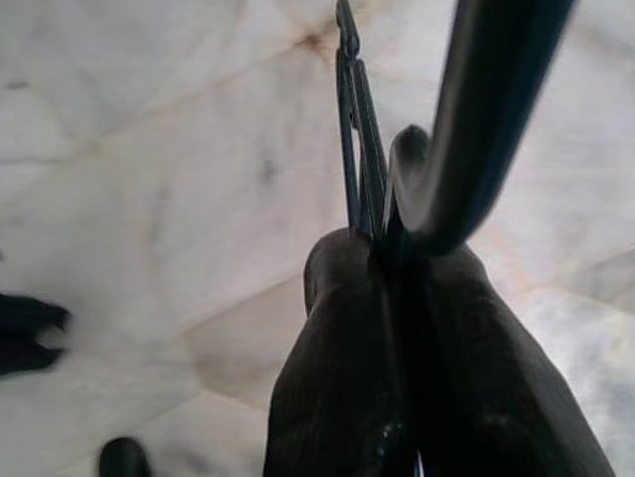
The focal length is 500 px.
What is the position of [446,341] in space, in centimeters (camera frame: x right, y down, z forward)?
(1.6, 1.3, 6.2)

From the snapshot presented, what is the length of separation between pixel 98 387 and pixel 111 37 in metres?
0.55

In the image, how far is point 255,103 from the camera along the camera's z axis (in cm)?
75.3

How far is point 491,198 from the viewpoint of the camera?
64 millimetres

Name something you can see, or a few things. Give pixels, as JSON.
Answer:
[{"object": "thin dark hanger", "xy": [350, 110]}]

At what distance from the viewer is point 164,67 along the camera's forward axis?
0.80 m

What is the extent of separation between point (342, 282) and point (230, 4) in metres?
0.84

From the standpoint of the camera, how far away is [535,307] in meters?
0.66

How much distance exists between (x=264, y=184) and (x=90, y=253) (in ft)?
0.92

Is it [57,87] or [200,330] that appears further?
[57,87]

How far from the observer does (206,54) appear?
2.603 feet

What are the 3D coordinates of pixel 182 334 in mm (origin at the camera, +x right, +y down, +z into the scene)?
(-182, 129, 666)

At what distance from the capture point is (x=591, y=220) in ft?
2.25

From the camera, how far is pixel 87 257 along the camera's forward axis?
2.401 ft

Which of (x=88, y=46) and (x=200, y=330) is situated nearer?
(x=200, y=330)

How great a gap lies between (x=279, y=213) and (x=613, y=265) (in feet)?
1.49

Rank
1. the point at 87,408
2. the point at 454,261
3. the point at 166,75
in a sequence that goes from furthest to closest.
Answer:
1. the point at 166,75
2. the point at 87,408
3. the point at 454,261

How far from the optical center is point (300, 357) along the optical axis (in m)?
0.07
